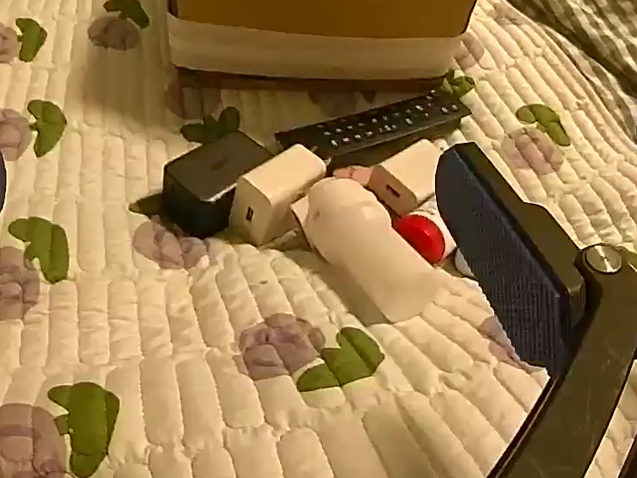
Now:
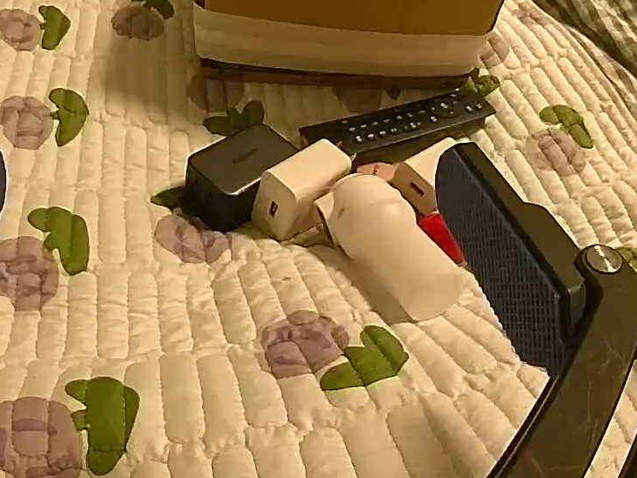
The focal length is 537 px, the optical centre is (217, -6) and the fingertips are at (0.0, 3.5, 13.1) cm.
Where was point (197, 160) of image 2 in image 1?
[173, 168]
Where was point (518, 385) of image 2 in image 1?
[494, 383]
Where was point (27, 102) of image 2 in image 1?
[6, 114]
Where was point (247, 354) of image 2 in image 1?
[225, 357]
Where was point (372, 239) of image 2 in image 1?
[347, 242]
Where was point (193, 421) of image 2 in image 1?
[172, 424]
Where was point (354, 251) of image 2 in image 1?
[330, 253]
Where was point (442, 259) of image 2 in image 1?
[416, 260]
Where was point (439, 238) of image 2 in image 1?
[414, 239]
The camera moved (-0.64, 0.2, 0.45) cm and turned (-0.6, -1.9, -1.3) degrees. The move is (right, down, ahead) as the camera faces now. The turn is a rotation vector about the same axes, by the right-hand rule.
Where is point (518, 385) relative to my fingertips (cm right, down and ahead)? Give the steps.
Match in image 1: (494, 383)
Lens distortion: too large to triangulate
Depth by eye ≈ 14.5 cm
Right of the camera ≈ 12.0 cm
Down from the camera ≈ 15.6 cm
Offset = (right, down, depth) - fingertips = (12.0, 15.6, 14.5) - (0.0, 3.5, 13.1) = (12.0, 12.1, 1.4) cm
Is that point where the fingertips would close? no
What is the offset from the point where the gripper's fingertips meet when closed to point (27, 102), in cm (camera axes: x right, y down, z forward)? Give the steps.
Match in image 1: (6, 114)
Lens distortion: too large to triangulate
Depth by eye ≈ 35.7 cm
Right of the camera ≈ -13.5 cm
Down from the camera ≈ 7.6 cm
Offset = (right, down, depth) - fingertips = (-13.5, 7.6, 35.7) - (0.0, 3.5, 13.1) = (-13.5, 4.1, 22.6) cm
Is that point where the fingertips would close? no
